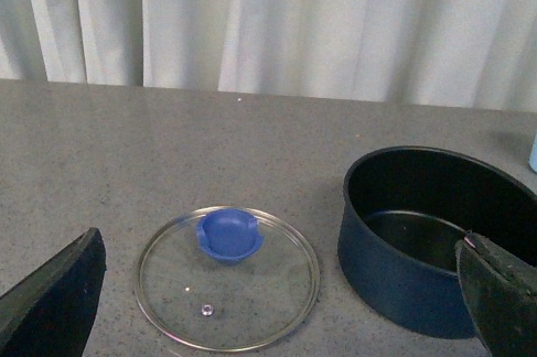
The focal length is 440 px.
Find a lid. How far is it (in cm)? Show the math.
Pixel: (213, 302)
Edges: (136, 275), (319, 284)
Span in pixels = √((319 − 136)² + (284 − 275)²) = 183 px
True span ≈ 16.6 cm
Distance from the camera = focal length × true span ÷ span in pixels = 440 × 16.6 ÷ 183 = 39.9 cm
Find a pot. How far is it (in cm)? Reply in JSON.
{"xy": [415, 199], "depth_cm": 46.8}
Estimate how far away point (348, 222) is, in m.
0.38
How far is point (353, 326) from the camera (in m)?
0.36
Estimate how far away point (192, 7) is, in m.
0.67
